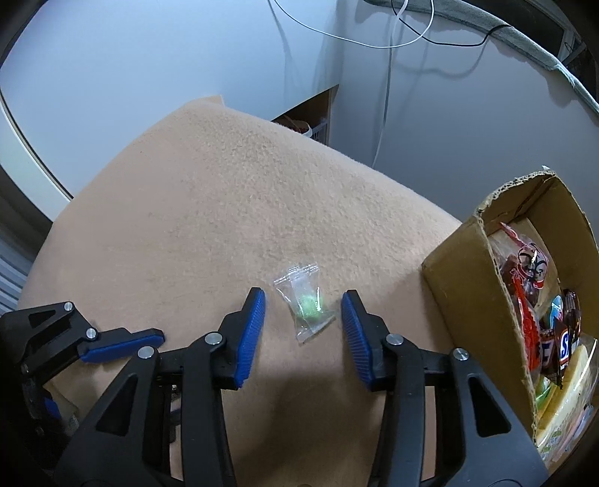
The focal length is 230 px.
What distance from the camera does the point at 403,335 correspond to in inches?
4.43

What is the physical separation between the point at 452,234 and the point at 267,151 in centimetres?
15.1

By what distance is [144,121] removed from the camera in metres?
0.22

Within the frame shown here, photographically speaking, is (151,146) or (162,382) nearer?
(162,382)

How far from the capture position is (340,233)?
0.472 feet

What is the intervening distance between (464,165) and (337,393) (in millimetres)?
567

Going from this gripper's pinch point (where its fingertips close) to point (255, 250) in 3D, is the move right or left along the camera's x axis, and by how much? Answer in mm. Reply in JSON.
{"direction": "left", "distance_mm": 29}

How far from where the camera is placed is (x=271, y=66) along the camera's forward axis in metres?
0.33

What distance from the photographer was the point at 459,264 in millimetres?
90

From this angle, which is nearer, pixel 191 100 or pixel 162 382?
pixel 162 382

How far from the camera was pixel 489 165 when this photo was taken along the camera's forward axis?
384 millimetres

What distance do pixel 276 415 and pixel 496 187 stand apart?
613 millimetres

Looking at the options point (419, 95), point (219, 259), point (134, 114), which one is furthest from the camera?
point (419, 95)

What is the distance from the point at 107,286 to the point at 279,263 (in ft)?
0.45

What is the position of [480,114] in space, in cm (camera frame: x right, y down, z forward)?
(37.9, -25.8, 32.5)

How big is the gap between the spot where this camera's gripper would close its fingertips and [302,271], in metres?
0.02

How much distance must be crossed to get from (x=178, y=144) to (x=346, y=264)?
199mm

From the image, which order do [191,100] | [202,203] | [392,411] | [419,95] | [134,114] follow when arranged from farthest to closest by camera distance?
[419,95] → [191,100] → [134,114] → [202,203] → [392,411]

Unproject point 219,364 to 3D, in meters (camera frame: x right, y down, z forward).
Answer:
(-0.028, 0.044, 0.068)

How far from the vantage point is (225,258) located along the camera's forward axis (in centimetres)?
13.8

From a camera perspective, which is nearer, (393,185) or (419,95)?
(393,185)

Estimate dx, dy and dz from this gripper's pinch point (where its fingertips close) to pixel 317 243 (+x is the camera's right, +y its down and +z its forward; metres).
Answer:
(0.009, -0.032, 0.012)

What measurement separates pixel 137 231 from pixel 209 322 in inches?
3.88

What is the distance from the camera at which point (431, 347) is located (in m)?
0.11

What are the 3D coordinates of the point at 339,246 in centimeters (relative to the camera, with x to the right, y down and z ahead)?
(2.3, 0.6, 14.0)

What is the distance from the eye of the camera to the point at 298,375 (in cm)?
10.5

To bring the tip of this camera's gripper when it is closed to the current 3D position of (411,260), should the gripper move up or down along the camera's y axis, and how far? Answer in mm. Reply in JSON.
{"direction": "up", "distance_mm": 21}
